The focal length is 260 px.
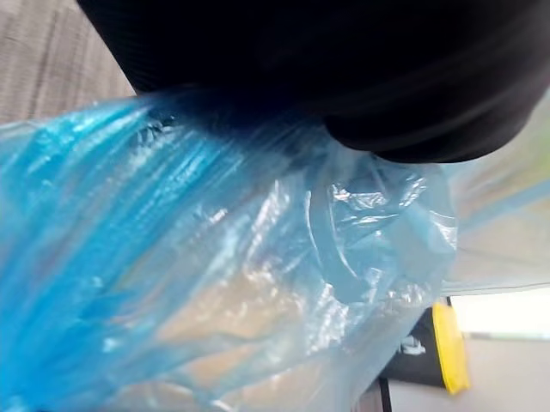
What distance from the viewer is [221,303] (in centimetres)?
10.0

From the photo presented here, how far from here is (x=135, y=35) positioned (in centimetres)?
6.9

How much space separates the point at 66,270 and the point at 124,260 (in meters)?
0.018

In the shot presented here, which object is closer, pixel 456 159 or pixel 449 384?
pixel 456 159

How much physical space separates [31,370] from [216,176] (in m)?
0.079

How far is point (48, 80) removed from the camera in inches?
21.91

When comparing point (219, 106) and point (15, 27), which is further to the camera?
point (15, 27)

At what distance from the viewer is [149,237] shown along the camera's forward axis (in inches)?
3.70

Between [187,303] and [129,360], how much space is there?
3.2 centimetres

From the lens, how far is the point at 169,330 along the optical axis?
99 millimetres

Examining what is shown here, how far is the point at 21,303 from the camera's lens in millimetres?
73

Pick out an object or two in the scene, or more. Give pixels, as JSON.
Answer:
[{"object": "crinkled blue film", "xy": [215, 283]}]

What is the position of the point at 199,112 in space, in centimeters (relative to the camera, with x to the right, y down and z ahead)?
(-2.6, -3.3, 8.3)

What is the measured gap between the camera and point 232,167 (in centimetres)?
9.2

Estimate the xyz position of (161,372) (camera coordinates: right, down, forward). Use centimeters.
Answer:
(-4.8, 6.3, 10.4)

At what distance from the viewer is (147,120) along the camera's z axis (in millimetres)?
82

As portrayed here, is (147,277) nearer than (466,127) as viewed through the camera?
No

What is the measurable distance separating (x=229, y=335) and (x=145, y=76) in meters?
0.098
